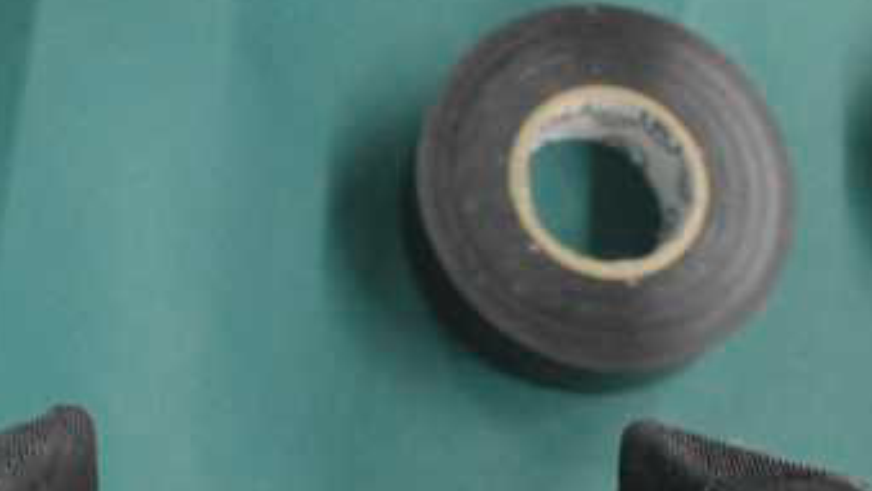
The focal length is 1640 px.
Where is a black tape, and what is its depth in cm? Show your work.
Position in the image: (569, 327)
Edge pixels: (417, 194), (790, 194)
Apparent size = 790 − 417 = 373 px
Real size ≈ 6.8 cm
Distance = focal length × real size / apparent size = 1640 × 6.8 / 373 = 29.9 cm
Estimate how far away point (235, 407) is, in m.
0.289
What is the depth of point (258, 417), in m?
0.289
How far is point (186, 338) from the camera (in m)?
0.291
